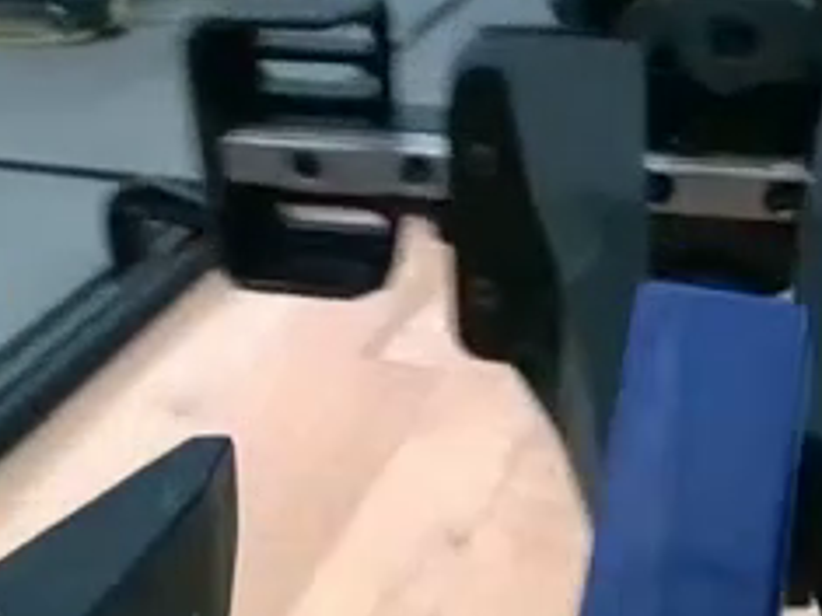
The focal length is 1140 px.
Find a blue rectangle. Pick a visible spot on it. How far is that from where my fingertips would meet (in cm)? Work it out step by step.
Where the fingertips would meet: at (513, 472), depth ≈ 11.0 cm
Blue rectangle: at (694, 491), depth ≈ 9.9 cm
Ahead = object depth − fingertip depth = 9.9 − 11.0 = -1.1 cm
Right of the fingertips ≈ 1.5 cm
Down from the fingertips ≈ 0.0 cm
Distance = √(ahead² + right² + down²) = √((-1.1)² + 1.5² + 0.0²) = 1.9 cm
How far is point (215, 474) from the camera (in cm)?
9.6
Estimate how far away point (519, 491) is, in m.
0.439
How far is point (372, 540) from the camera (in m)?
0.419
